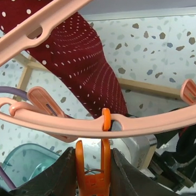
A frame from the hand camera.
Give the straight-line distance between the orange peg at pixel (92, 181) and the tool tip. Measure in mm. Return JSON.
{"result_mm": 22}
